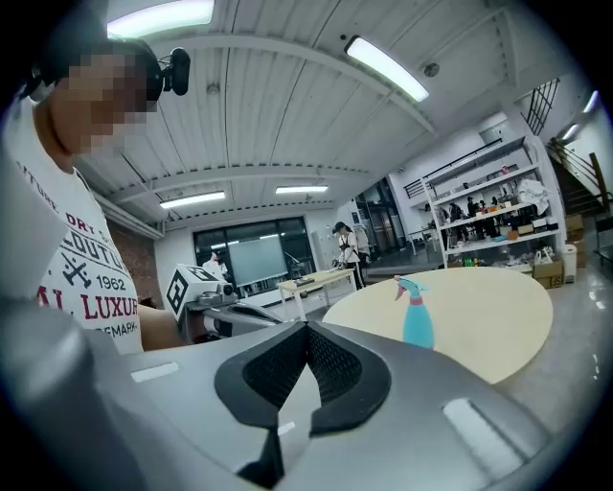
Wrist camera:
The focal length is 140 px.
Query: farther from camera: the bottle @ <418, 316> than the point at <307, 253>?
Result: no
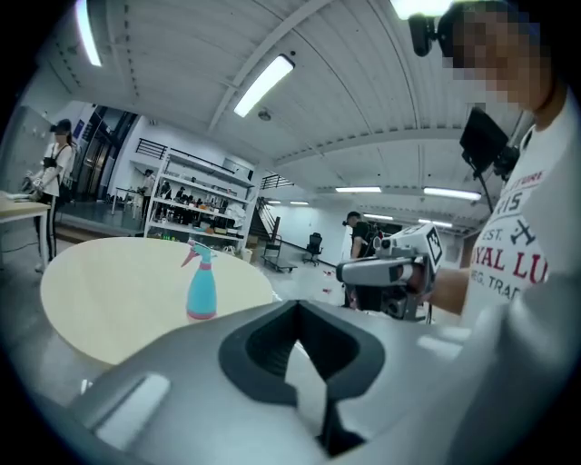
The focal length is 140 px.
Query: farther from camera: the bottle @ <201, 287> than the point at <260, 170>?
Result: no
